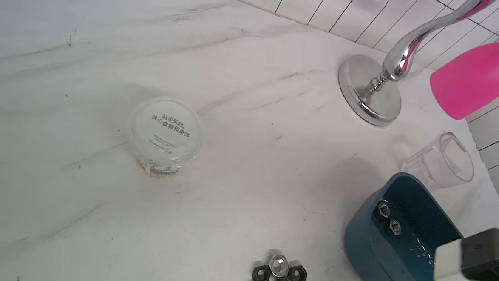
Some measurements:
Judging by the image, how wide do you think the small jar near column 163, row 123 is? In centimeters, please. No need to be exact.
7 centimeters
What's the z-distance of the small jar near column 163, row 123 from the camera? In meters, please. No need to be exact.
0.28 meters, roughly.
